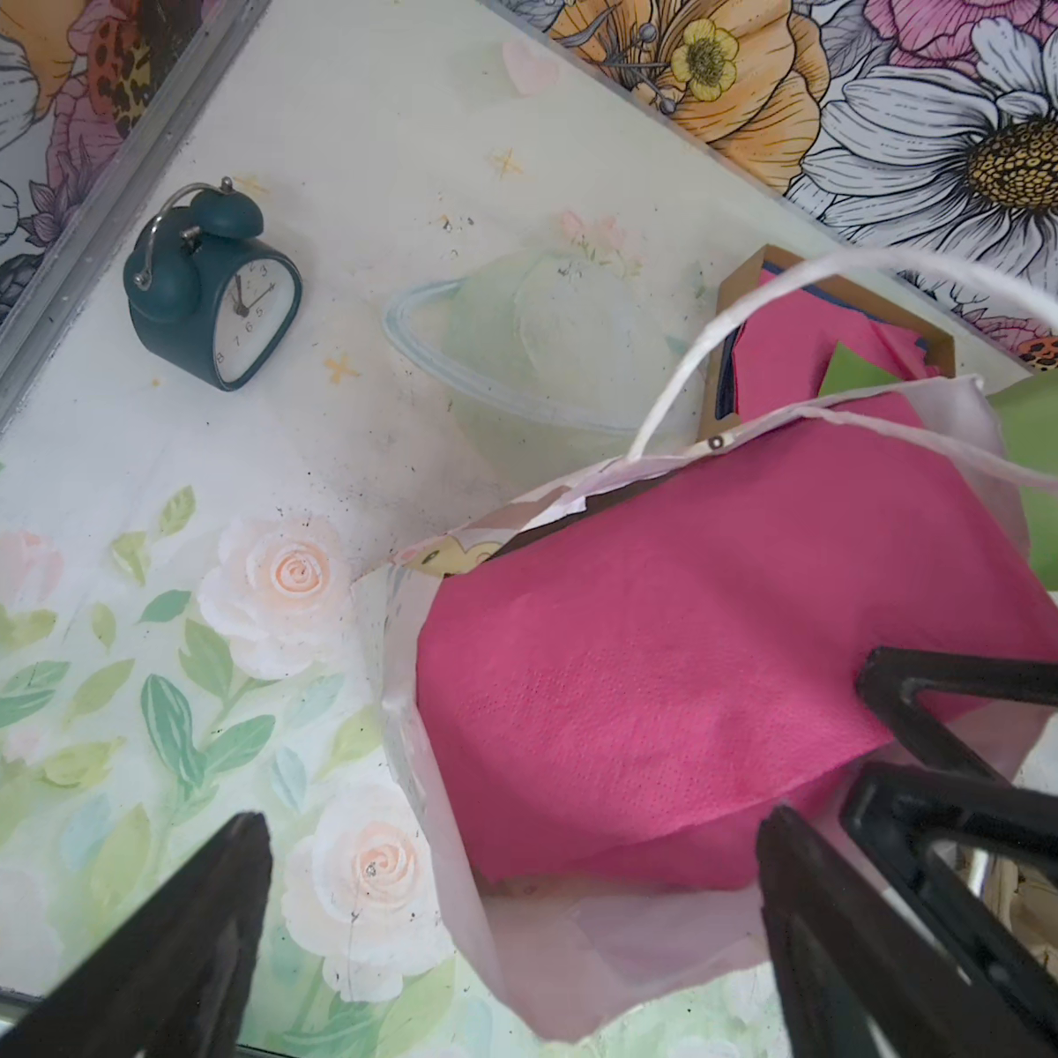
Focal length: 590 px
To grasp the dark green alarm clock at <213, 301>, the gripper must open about 3.7in.
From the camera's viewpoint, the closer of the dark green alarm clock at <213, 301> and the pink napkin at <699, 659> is the pink napkin.
